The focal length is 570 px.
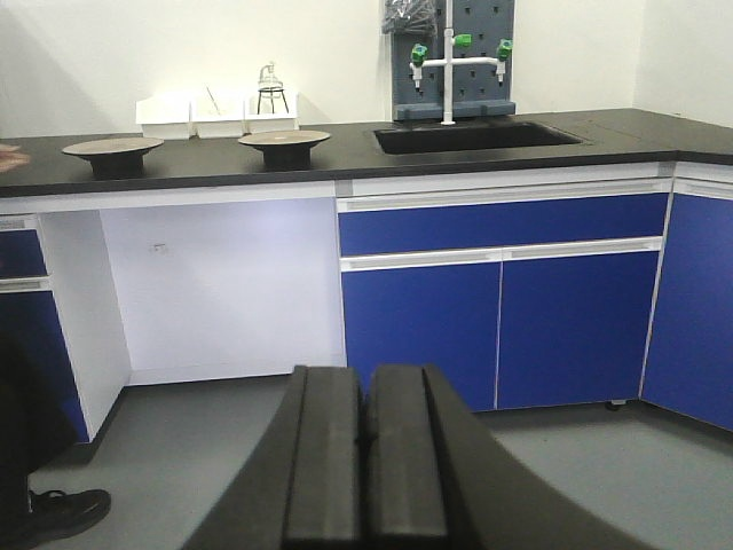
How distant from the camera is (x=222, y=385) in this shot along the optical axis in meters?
1.834

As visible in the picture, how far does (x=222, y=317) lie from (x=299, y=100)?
767 mm

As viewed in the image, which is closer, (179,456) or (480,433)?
(480,433)

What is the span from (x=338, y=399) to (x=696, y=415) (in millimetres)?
1626

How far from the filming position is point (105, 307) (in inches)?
64.19

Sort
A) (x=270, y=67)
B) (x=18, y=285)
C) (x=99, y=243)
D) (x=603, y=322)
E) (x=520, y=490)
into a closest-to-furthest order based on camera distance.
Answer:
(x=520, y=490), (x=18, y=285), (x=603, y=322), (x=99, y=243), (x=270, y=67)

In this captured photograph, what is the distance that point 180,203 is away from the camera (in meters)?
1.254

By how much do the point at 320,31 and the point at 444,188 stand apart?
2.824 feet

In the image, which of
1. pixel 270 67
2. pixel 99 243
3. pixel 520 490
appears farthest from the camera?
pixel 270 67

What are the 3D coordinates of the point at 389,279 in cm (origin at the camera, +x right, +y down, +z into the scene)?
(5.7, 5.3, 136.8)

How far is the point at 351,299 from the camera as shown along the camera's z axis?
54.41 inches

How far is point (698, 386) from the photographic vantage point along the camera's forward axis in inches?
55.86

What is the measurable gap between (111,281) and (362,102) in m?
0.981

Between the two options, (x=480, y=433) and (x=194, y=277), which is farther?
(x=194, y=277)

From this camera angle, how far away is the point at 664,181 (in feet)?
4.393

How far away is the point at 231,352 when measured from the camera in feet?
5.929

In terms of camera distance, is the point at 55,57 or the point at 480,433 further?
the point at 55,57

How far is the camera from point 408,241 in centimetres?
133.8

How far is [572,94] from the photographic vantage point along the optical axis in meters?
1.990

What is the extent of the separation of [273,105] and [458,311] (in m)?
0.888

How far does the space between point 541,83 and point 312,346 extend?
1.190m

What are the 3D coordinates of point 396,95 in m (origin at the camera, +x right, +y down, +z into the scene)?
(0.102, -0.540, 1.900)

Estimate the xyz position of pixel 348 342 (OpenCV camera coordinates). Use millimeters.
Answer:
(-44, 214, 1425)
